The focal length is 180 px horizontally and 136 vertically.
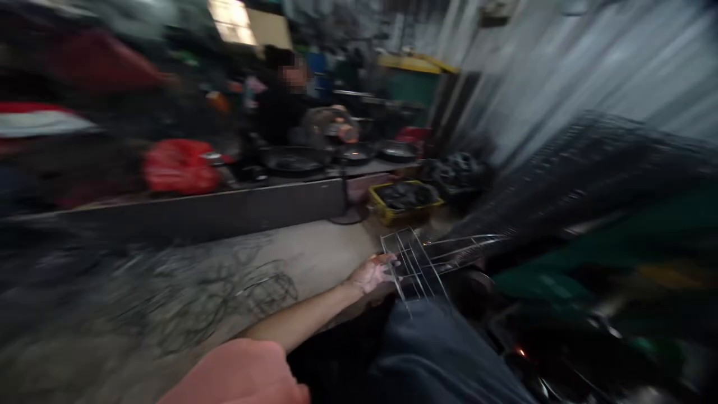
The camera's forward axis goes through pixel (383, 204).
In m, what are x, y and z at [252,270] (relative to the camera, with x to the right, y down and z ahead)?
(-0.731, 0.484, 0.989)

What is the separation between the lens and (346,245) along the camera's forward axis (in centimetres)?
120.8

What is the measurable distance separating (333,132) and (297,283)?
1044mm

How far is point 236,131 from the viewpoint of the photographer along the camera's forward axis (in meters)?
1.438

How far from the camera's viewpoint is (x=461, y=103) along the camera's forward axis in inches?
59.24

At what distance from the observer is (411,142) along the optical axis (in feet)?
5.507

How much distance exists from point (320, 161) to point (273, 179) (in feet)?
1.093

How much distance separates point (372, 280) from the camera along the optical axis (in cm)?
35.6

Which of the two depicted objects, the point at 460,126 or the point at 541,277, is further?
the point at 460,126

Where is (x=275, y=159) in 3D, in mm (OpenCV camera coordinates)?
(-683, -384, 1118)

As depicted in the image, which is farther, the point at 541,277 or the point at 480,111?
the point at 480,111

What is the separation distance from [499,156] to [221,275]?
2.096 m

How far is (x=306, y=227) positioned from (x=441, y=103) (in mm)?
1817

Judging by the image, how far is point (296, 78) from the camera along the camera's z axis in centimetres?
123.1

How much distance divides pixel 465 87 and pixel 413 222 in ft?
4.940

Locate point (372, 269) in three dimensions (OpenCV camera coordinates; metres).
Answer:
(-0.024, 0.170, 0.354)

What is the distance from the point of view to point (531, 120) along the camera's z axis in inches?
46.54

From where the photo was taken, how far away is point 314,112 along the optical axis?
91.2cm

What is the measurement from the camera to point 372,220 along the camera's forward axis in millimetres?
1342

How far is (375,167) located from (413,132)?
755 millimetres
